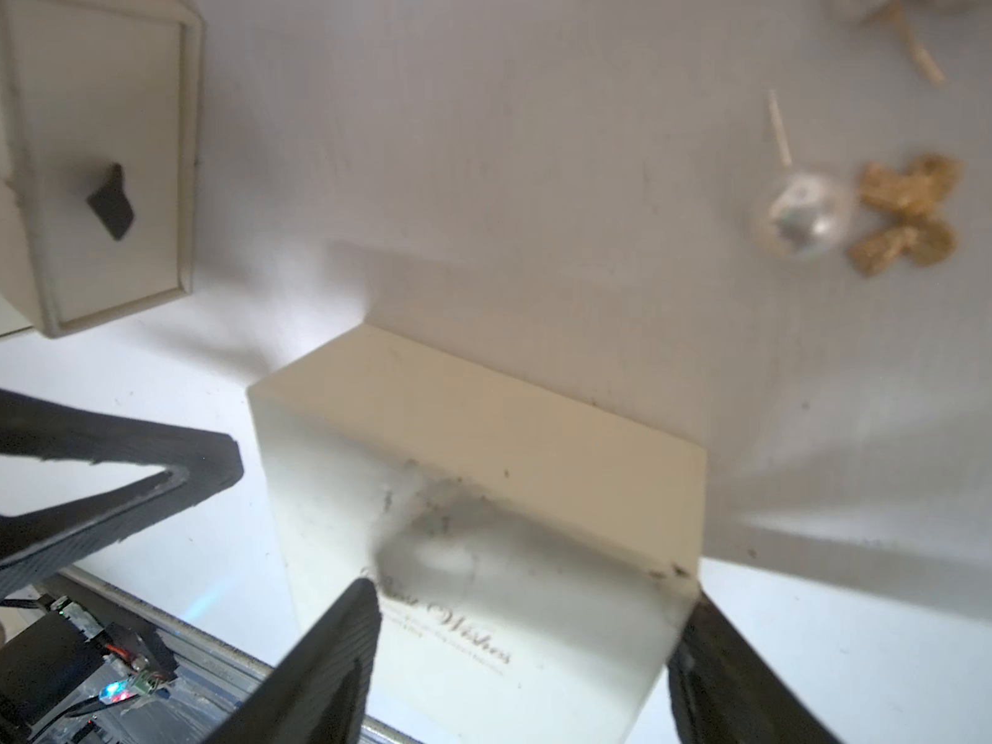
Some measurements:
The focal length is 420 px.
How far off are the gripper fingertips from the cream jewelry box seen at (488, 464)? 38 millimetres
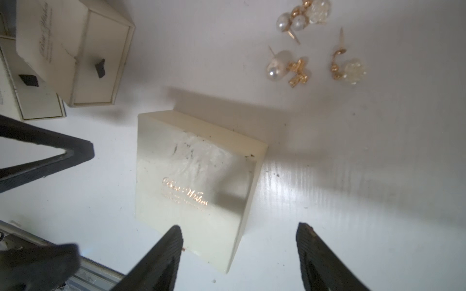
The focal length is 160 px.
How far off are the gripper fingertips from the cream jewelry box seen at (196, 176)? 42 millimetres
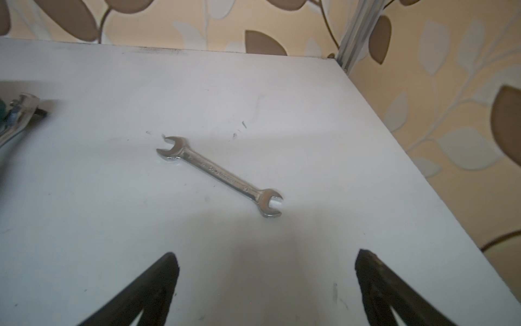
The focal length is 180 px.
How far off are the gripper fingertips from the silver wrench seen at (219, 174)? 110 millimetres
